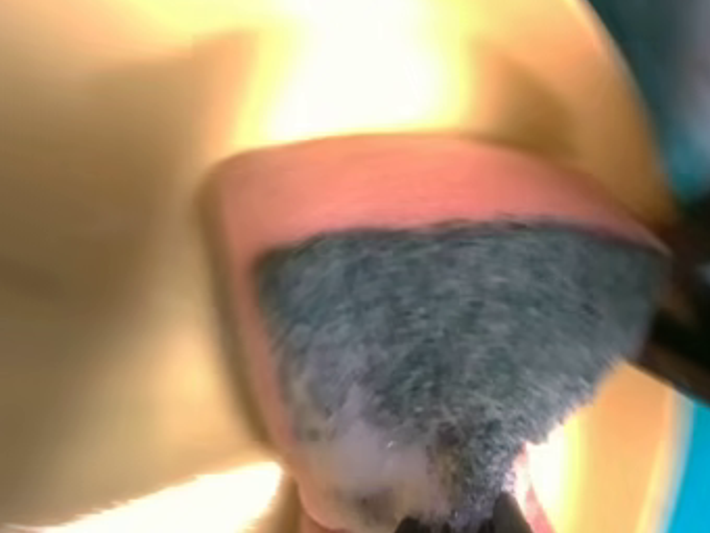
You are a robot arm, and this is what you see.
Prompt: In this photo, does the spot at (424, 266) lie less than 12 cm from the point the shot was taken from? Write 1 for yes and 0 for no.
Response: 1

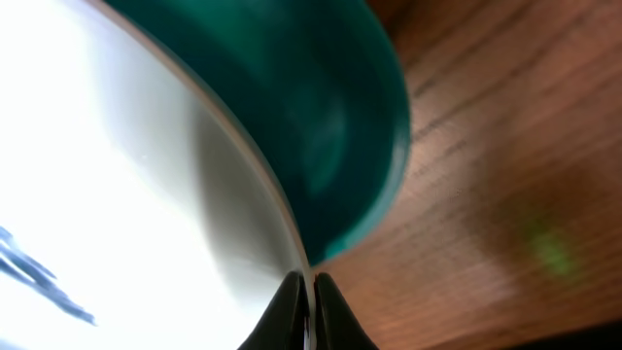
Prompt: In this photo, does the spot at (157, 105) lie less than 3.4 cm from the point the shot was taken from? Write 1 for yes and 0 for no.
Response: 0

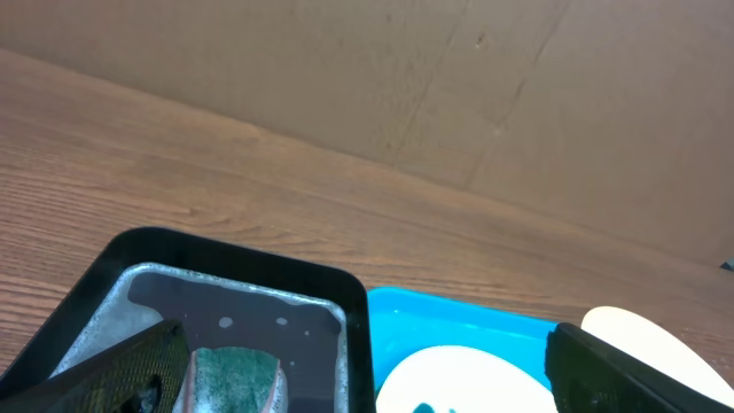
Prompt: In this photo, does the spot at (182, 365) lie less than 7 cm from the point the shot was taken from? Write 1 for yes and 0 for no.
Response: 0

